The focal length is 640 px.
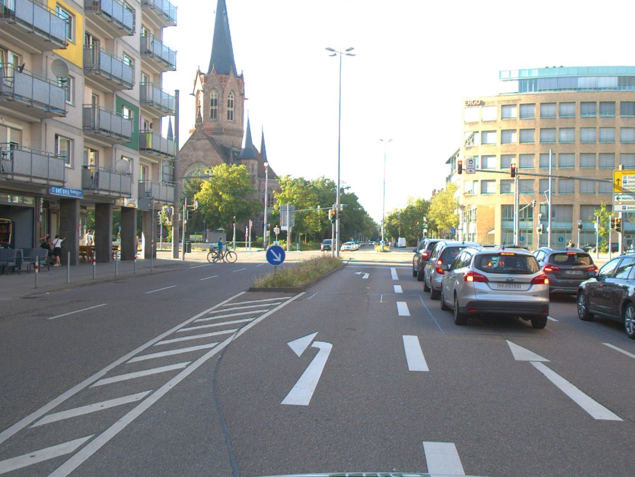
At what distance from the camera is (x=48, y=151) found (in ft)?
93.4

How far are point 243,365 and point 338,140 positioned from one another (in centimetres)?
3876

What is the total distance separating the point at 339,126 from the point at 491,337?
3614cm

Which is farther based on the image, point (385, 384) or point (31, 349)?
point (31, 349)

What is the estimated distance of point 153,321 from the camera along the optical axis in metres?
12.4

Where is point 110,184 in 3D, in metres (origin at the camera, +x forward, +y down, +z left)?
(33.14, -2.64, 10.51)

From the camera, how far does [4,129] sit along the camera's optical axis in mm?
26353

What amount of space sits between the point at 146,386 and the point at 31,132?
24389 mm

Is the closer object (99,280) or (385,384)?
(385,384)

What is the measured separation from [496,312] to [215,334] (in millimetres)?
5048

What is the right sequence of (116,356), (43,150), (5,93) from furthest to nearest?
(43,150) > (5,93) > (116,356)

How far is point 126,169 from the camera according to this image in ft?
115

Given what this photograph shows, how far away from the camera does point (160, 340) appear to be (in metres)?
10.00

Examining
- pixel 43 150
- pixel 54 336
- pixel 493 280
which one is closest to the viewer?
pixel 54 336

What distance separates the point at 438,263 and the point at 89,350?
1117 cm

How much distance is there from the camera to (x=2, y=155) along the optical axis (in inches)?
968

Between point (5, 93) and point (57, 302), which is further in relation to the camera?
point (5, 93)

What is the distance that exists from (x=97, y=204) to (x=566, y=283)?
2616 cm

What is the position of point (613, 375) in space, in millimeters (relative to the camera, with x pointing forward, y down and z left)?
(7843, 1621, -3687)

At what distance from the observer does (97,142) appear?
33.5m

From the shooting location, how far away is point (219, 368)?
782cm

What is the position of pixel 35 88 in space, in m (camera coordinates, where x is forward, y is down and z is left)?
(25.80, -5.62, 11.14)

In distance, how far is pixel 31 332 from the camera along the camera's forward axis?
11242 mm
